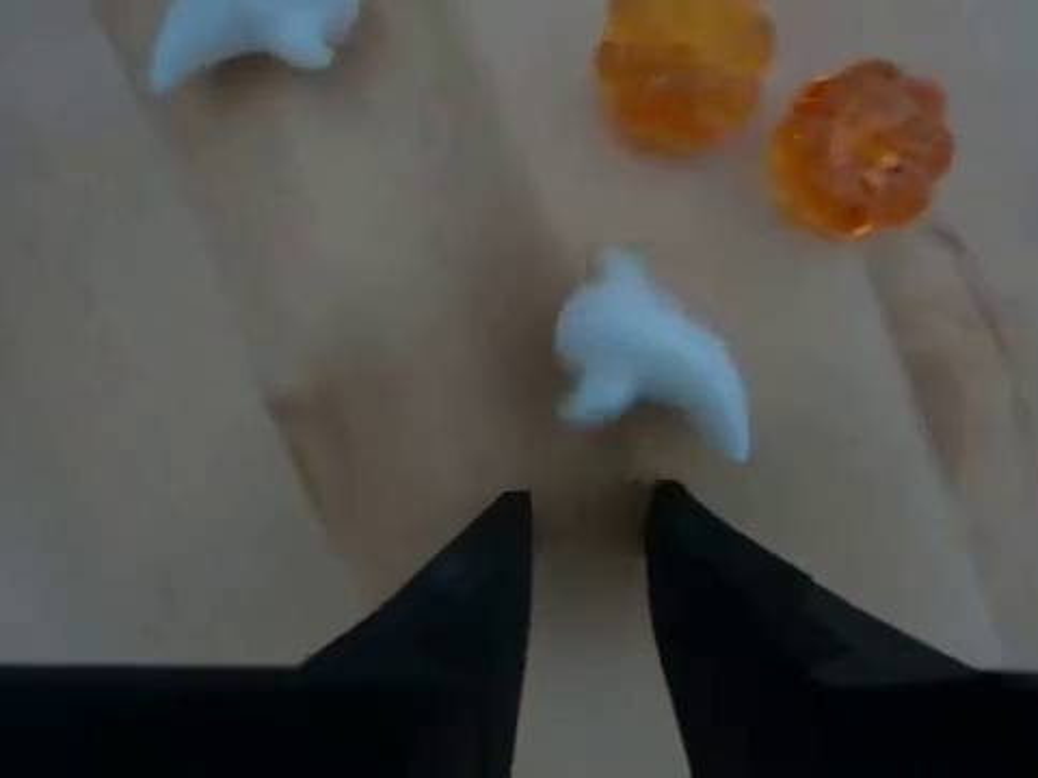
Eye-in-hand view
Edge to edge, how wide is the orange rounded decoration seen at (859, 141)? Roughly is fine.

2 centimetres

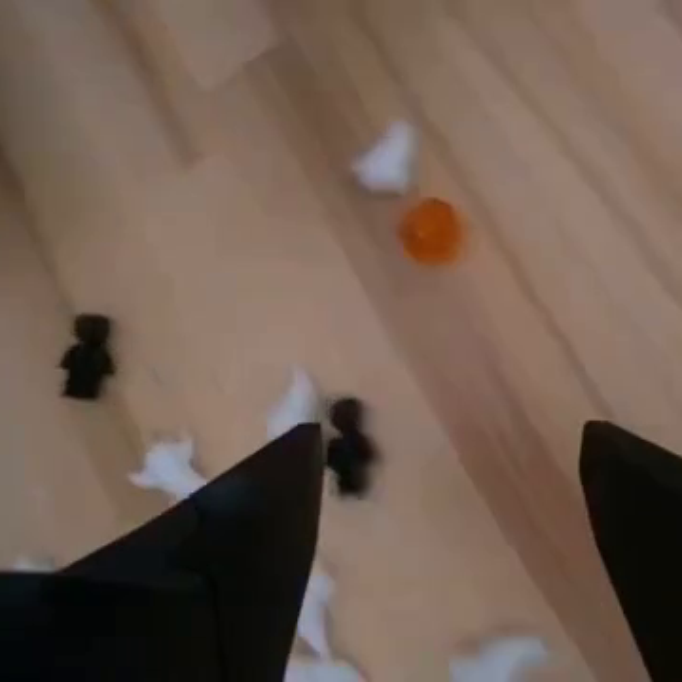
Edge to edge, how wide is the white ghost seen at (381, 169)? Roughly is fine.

3 centimetres

